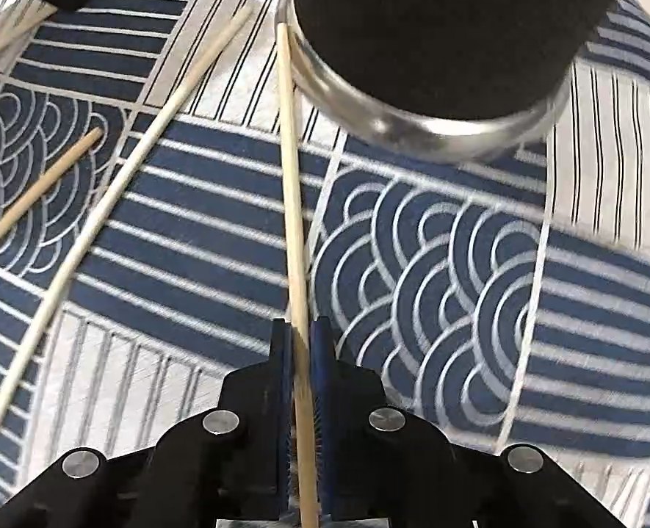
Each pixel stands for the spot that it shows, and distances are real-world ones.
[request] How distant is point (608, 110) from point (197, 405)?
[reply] ~0.183 m.
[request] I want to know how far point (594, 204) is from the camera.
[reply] ~0.139 m.
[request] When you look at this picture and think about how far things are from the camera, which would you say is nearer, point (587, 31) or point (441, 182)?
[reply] Point (587, 31).
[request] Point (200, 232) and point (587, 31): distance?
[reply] ~0.129 m.
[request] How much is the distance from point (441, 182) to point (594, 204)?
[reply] ~0.059 m.
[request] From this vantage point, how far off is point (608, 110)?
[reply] ~0.147 m.
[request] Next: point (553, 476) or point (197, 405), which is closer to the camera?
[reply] Point (553, 476).
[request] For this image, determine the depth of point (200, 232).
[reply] ~0.137 m.
